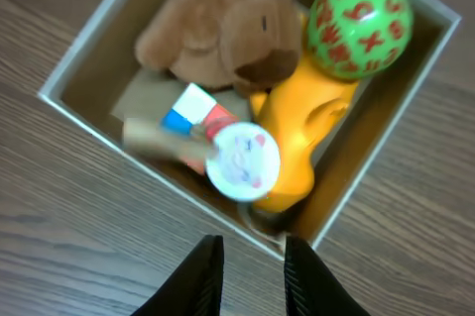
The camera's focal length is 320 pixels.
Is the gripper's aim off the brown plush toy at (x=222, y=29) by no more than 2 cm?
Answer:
No
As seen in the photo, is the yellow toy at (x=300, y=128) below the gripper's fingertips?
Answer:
No
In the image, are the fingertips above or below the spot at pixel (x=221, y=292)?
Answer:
Above
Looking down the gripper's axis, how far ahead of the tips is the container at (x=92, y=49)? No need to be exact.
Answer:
~14 cm
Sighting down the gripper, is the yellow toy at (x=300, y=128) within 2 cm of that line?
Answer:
No
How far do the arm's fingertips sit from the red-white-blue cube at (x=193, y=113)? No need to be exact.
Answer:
~16 cm
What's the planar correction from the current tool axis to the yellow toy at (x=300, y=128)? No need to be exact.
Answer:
4 cm right and 2 cm down
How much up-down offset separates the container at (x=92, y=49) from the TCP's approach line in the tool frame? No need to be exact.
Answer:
4 cm up
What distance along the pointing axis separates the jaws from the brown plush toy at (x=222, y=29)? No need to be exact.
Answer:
~14 cm
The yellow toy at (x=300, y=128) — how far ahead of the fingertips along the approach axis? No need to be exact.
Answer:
~14 cm
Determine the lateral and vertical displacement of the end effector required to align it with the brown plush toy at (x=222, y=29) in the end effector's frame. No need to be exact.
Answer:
2 cm left and 5 cm up
